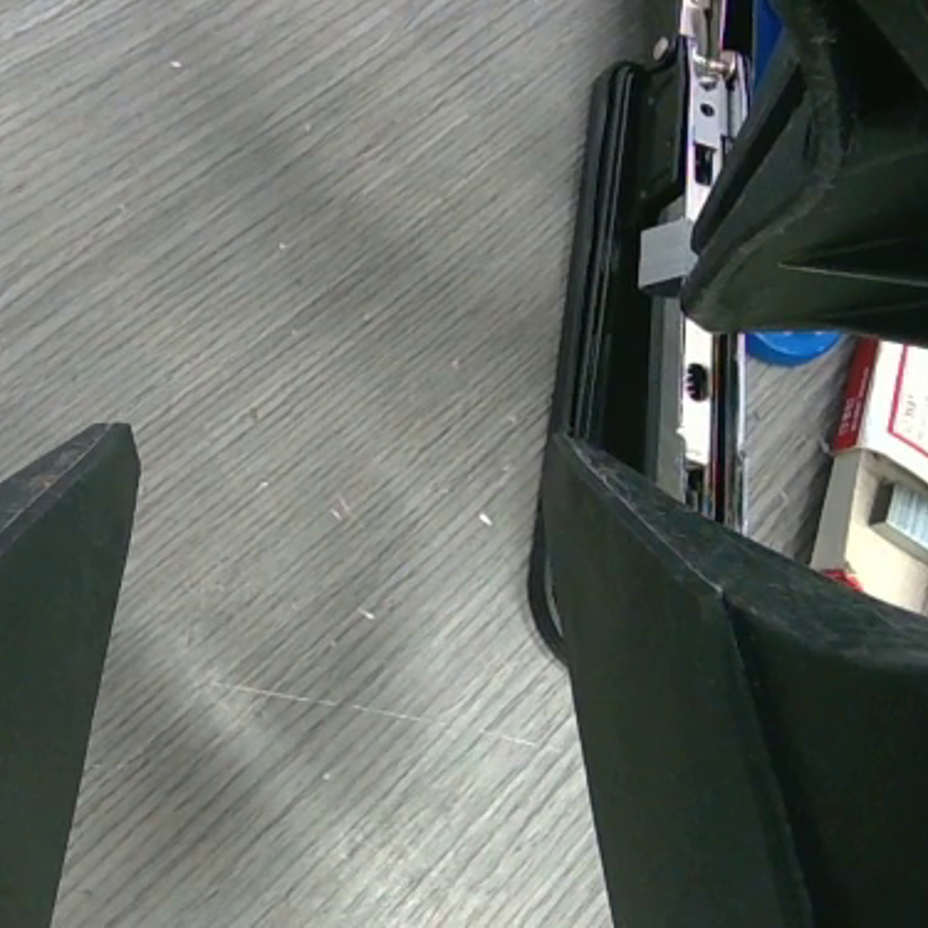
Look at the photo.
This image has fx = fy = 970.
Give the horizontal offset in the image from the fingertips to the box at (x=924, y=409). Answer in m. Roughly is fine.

Right 0.14 meters.

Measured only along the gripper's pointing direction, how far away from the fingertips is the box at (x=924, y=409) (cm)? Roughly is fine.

6 centimeters.

